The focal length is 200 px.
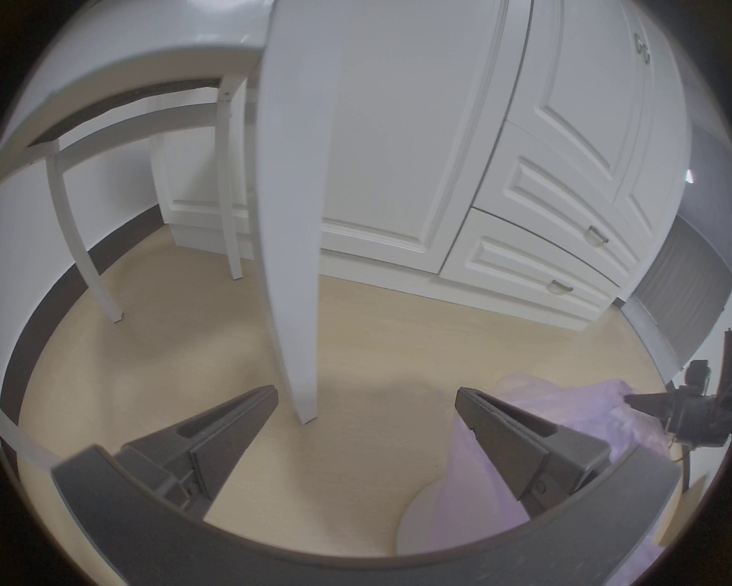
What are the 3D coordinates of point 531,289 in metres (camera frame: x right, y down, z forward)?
(0.470, -0.012, 0.457)

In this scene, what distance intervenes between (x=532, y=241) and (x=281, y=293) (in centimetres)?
53.3

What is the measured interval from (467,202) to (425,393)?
14.70 inches

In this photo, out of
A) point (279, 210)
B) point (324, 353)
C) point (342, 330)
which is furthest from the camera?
point (342, 330)

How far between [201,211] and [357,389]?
55.3 centimetres

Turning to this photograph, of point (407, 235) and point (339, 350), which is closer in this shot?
point (339, 350)

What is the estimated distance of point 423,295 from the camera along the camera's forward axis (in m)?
0.527

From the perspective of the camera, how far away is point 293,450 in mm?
219

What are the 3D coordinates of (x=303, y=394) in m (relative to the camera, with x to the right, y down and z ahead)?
(-0.060, 0.096, 0.172)

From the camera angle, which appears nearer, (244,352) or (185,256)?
(244,352)

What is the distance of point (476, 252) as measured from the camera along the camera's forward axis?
0.414m

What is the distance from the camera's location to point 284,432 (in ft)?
0.769

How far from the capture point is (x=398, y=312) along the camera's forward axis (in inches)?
18.49

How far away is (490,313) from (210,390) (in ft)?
2.289

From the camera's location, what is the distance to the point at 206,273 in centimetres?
42.6

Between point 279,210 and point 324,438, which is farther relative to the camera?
point 324,438

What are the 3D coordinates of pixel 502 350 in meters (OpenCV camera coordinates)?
(0.352, 0.146, 0.433)

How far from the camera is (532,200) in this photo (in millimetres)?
314

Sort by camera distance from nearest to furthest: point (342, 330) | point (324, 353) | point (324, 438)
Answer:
point (324, 438)
point (324, 353)
point (342, 330)

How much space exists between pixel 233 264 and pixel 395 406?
455mm

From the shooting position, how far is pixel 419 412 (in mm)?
296

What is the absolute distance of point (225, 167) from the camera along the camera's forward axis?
271 mm

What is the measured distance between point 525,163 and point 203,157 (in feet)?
2.214
